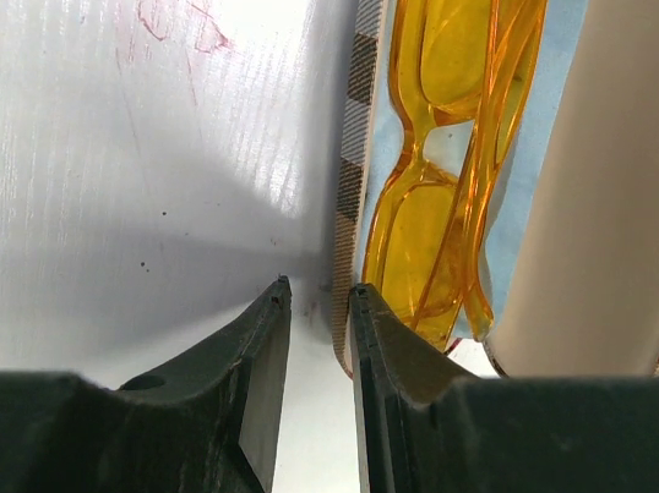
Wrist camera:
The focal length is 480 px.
<question>Is it more than 8 cm from the camera to point x=510, y=190? Answer in JSON.</question>
<answer>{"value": true}</answer>
<question>How far away from the viewer does point x=480, y=138 sit in cm? Answer in JSON.</question>
<answer>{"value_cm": 14.7}</answer>
<question>How far back from the lens is point x=255, y=330 in cm? Answer in JSON.</question>
<answer>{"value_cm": 10.3}</answer>
<question>Find the distance between point x=163, y=185 and the camera. (Unit: cm) Answer in JSON.</question>
<answer>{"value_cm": 12.5}</answer>
